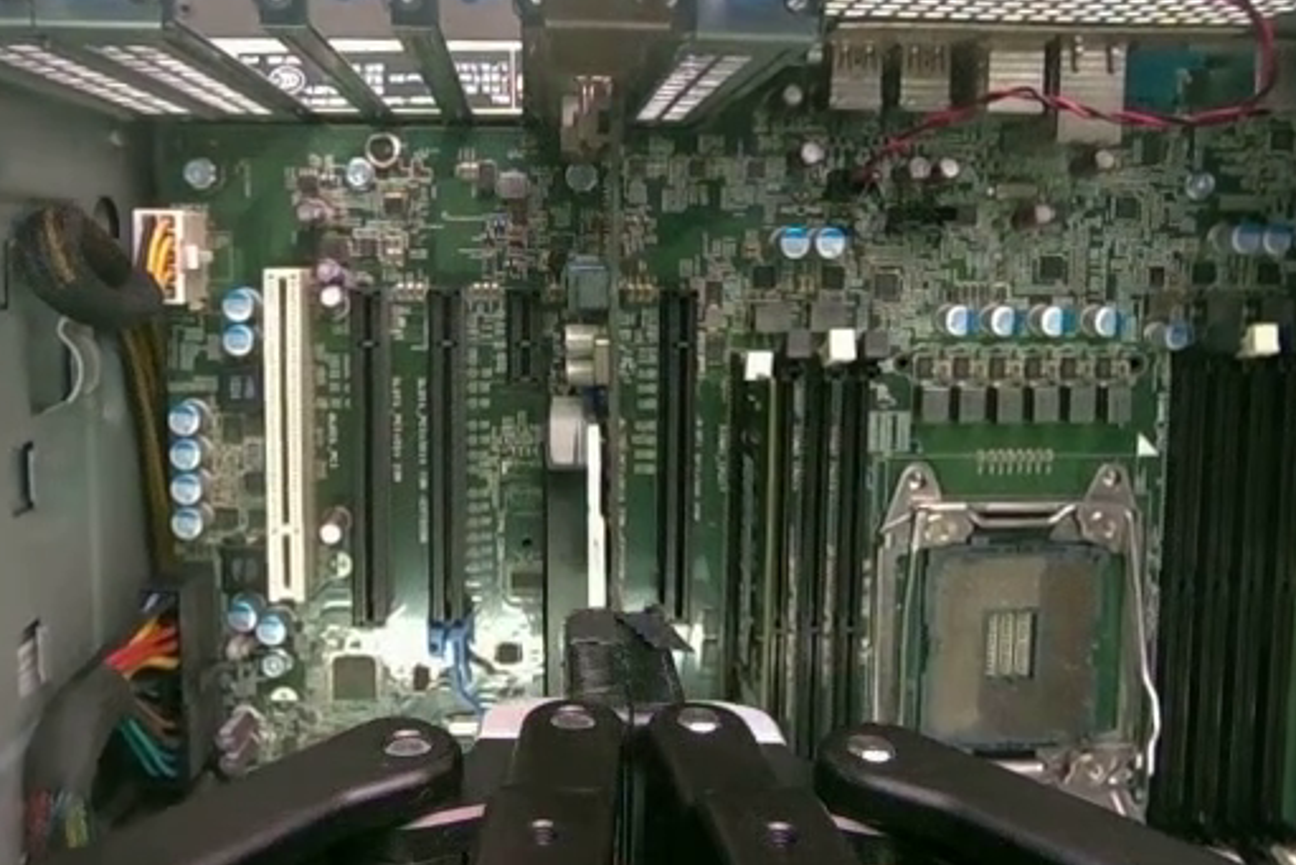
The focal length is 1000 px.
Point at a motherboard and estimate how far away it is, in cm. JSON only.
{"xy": [822, 409], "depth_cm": 27.0}
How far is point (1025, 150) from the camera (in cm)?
27.0
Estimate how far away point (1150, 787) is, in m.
0.281
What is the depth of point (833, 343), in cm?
25.3
